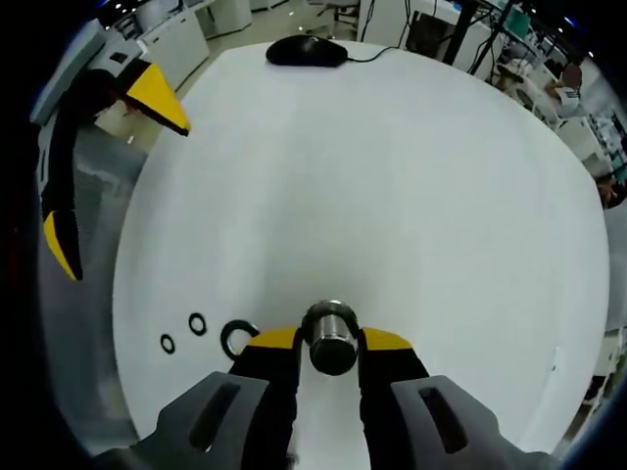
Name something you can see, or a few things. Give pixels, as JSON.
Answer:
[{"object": "black mouse", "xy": [306, 50]}]

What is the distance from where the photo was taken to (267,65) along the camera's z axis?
0.204 metres

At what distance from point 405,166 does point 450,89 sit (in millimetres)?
186

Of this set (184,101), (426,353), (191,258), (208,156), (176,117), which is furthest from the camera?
(184,101)

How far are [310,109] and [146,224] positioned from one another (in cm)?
20.2

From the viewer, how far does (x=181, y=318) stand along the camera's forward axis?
13.5 cm

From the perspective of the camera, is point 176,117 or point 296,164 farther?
point 296,164

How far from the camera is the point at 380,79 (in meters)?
0.190

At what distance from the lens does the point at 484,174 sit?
0.159 metres

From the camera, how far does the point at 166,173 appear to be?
167 mm

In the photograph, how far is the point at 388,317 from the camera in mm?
133

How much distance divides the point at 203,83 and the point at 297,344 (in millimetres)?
343

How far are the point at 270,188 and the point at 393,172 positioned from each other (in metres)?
0.100

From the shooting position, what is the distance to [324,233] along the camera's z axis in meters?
0.148

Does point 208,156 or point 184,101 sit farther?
point 184,101

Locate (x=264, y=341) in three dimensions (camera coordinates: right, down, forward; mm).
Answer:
(-26, 47, 85)

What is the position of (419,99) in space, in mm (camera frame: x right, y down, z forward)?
(115, -163, 182)

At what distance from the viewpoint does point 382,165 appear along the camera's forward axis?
0.160 m
